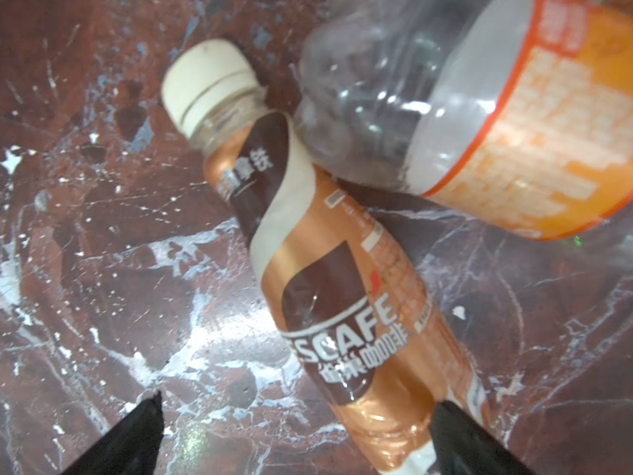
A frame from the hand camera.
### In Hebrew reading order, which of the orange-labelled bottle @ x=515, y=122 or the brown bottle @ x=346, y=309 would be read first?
the orange-labelled bottle

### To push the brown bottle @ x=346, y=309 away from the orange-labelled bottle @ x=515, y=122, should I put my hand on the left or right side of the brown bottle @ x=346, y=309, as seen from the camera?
right

